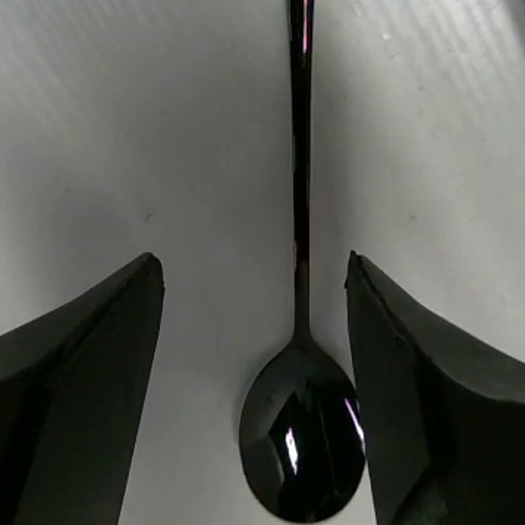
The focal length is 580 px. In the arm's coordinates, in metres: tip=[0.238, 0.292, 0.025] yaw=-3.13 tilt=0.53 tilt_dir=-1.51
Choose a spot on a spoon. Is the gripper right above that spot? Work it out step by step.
Spoon: at (301, 446)
Spot straight below the gripper: (256, 245)
Offset right in the picture ≈ 0.014 m
Offset up in the picture ≈ -0.058 m
Picture right, in the arm's axes = (cos(yaw), sin(yaw)) = (cos(-3.13), sin(-3.13)) = (-1.000, -0.012)
Picture up, in the arm's axes = (-sin(yaw), cos(yaw)) = (0.012, -1.000)
Move = offset right * picture right + offset up * picture up = 0.014 * (-1.000, -0.012) + (-0.058) * (0.012, -1.000) = (-0.015, 0.058) m
Goal = tip + move = (0.238, 0.292) + (-0.015, 0.058) = (0.223, 0.350) m
Length of the move = sqrt((-0.015)^2 + 0.058^2) = 0.060 m
Lined up (within 0.02 m)? 0.060 >= 0.02, so no
